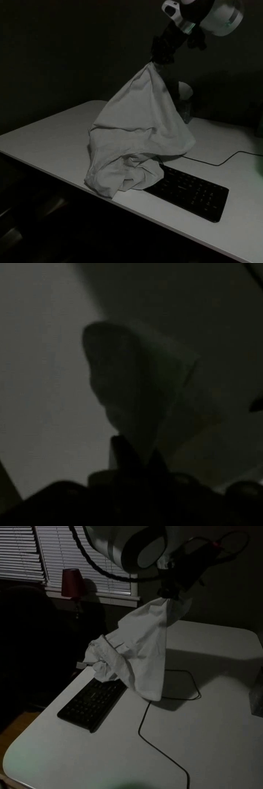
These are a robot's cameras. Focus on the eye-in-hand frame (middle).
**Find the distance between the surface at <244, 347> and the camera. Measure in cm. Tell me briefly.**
Estimated at 49.1 cm.

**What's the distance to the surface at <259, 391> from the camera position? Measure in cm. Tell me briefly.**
The camera is 50.6 cm from the surface at <259, 391>.

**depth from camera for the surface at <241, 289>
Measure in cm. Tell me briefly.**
About 46.5 cm from the camera.

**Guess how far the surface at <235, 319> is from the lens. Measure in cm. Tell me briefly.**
It's roughly 48.2 cm from the lens.

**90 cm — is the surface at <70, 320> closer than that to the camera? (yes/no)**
Yes.

